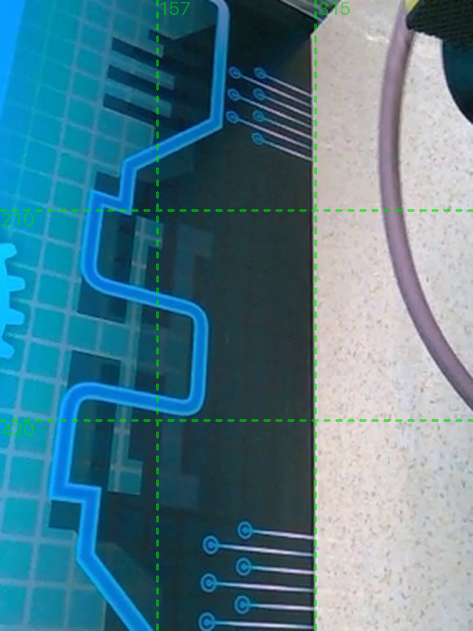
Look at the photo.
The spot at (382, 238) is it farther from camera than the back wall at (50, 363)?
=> Yes
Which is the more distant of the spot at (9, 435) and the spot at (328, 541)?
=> The spot at (328, 541)
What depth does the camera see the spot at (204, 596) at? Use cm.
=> Approximately 61.5cm
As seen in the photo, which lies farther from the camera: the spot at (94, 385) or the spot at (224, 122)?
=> The spot at (224, 122)
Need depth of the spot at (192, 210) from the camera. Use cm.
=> Approximately 77.6cm
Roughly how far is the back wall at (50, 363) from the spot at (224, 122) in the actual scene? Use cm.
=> Approximately 40.7cm
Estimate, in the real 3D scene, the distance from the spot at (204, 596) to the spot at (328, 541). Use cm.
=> Approximately 14.7cm
